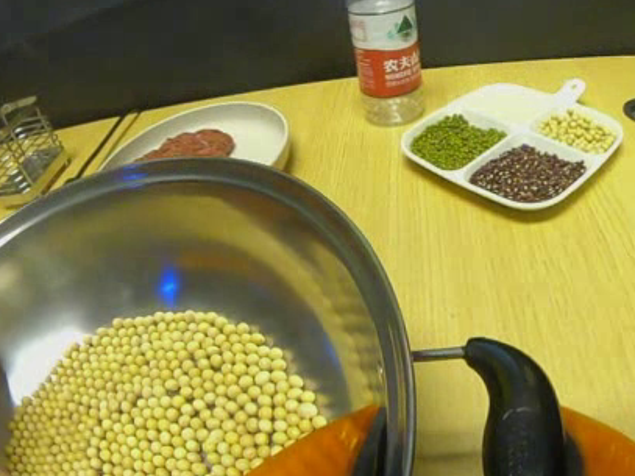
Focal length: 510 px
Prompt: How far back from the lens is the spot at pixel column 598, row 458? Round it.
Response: 4in

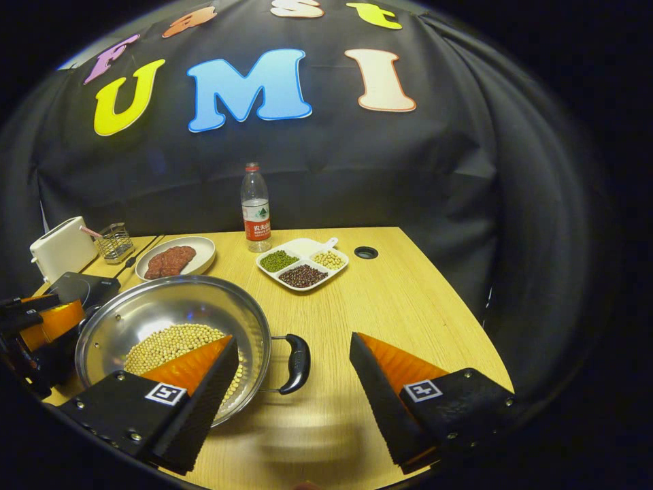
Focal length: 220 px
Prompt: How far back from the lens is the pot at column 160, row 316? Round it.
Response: 9in

